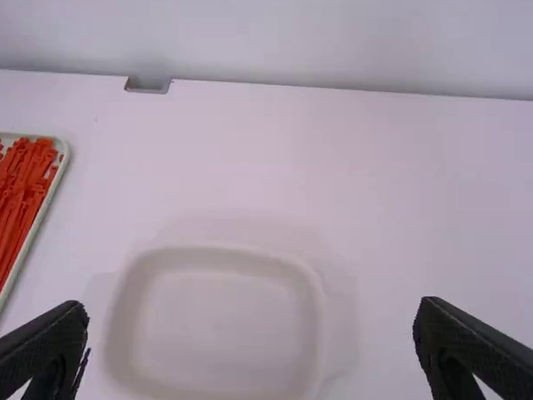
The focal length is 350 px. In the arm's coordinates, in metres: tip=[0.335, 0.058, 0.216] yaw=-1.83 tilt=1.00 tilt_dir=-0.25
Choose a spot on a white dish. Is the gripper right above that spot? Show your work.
White dish: pixel (222, 317)
Going straight down, the gripper lands at: (260, 377)
Offset right in the picture ≈ -0.035 m
Offset up in the picture ≈ 0.052 m
Picture right, in the arm's axes = (cos(yaw), sin(yaw)) = (cos(-1.83), sin(-1.83)) = (-0.256, -0.967)
Picture up, in the arm's axes = (-sin(yaw), cos(yaw)) = (0.967, -0.256)
Move = offset right × picture right + offset up × picture up = -0.035 × (-0.256, -0.967) + 0.052 × (0.967, -0.256) = (0.059, 0.021) m
Goal = tip + move = (0.335, 0.058) + (0.059, 0.021) = (0.394, 0.079) m
Length of the move = √(0.059² + 0.021²) = 0.063 m
Lined up (within 0.02 m)? 0.063 ≥ 0.02, so no
